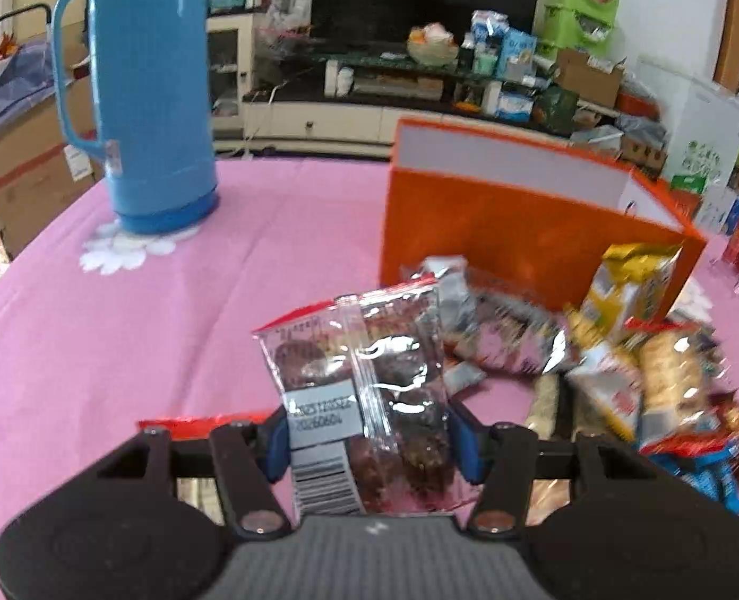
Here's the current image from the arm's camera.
Which has more distance from the camera: the tall blue thermos at <151, 96> or the surface at <553, 134>?

The surface at <553, 134>.

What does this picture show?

A gripper holds a clear plastic packet over a table scattered with wrapped snacks.

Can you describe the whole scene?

A gripper is holding a see-through packet above a pink-covered table, with an orange box and a pile of wrapped snacks to the right and a blue jug to the left. Behind the table is a cluttered room with a low cabinet, cardboard boxes and green storage bins.

How far is the open orange box at <522, 223> from where the picture was taken (cm)?

25.9 centimetres.

How far back from the lens is the pink tablecloth at <103, 340> (cm)?

24.3 centimetres.

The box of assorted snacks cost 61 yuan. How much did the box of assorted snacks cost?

61 yuan

Estimate the camera's range to the point at <325, 477>. Use cm.

12.0 centimetres.

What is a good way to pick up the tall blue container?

By its side handle, keeping it upright

